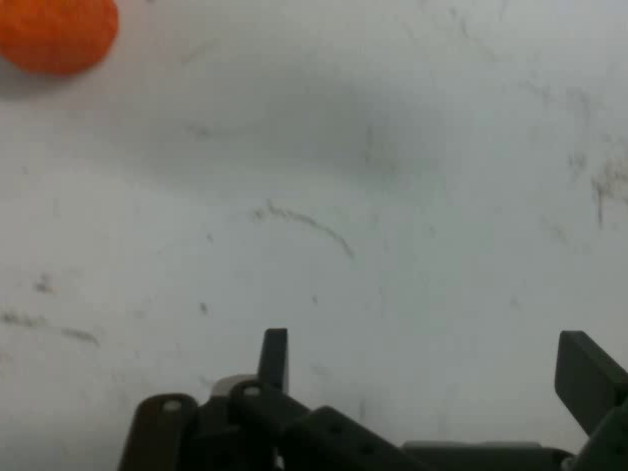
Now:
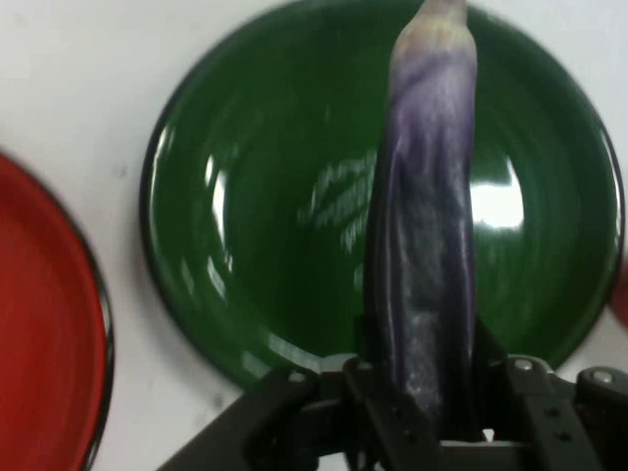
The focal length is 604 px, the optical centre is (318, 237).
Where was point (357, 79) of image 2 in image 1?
out of view
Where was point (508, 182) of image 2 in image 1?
out of view
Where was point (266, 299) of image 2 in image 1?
out of view
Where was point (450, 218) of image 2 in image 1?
out of view
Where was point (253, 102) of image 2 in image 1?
out of view
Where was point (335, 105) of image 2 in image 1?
out of view
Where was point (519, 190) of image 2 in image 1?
out of view
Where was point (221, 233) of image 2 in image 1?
out of view
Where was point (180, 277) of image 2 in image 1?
out of view
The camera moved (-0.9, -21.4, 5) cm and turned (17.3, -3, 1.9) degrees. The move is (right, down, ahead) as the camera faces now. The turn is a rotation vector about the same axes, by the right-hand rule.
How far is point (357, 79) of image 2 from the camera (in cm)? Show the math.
Match in image 1: out of view, so can't triangulate
Estimated depth ≈ 31.6 cm
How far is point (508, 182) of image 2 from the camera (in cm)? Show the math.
Match in image 1: out of view, so can't triangulate
Estimated depth ≈ 30.9 cm
